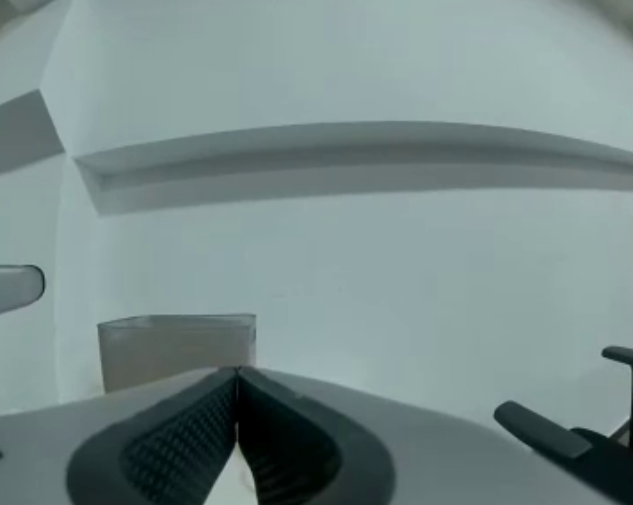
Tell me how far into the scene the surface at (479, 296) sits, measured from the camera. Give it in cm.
It's about 87 cm away.

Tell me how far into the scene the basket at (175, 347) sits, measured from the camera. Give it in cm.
It's about 46 cm away.

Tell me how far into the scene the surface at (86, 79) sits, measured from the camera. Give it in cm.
It's about 57 cm away.

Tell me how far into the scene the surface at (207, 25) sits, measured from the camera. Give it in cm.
It's about 67 cm away.

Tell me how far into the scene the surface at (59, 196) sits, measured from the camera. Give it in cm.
It's about 50 cm away.

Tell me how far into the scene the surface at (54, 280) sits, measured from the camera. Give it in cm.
It's about 47 cm away.

